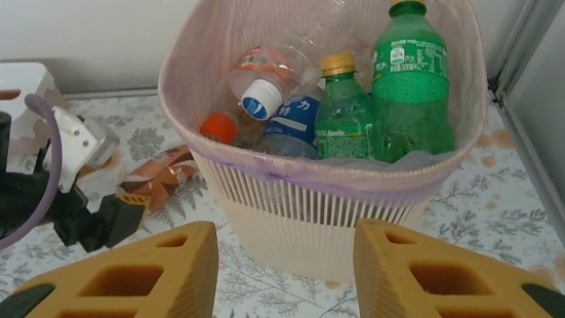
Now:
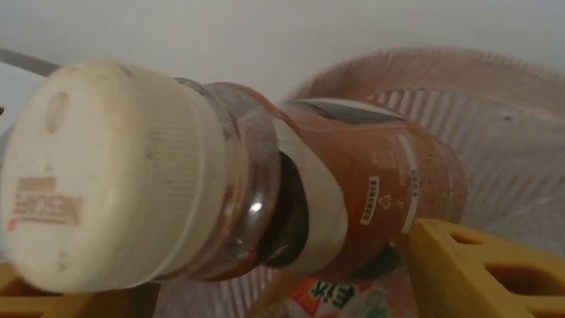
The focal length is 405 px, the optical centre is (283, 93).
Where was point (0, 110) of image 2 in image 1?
[17, 91]
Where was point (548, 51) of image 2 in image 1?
out of view
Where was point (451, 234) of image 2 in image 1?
on the gripper
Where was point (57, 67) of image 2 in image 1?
[35, 58]
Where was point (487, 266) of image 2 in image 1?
on the gripper
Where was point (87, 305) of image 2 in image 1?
on the gripper
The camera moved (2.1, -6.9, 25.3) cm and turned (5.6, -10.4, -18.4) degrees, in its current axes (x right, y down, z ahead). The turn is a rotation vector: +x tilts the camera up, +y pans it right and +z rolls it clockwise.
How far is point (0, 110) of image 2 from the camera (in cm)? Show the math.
In image 1: (17, 91)
Lens distortion: small
Corrected for the turn = (17, 91) rotated by (-5.6, 10.4, 18.4) degrees = (118, 63)
Shift in x = 118 - 0 = 118 px
Pixels from centre = 118 - 283 = -165 px
Depth = (focal length * move right - pixels from centre * move ahead) / shift = (405 * 2.1 - (-165) * 25.3) / 118 = (850.5 - (-4174.5)) / 118 = 5025 / 118 = 42.6 cm
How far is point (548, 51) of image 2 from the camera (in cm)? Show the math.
In image 1: out of view, so can't triangulate
Depth: about 30.1 cm
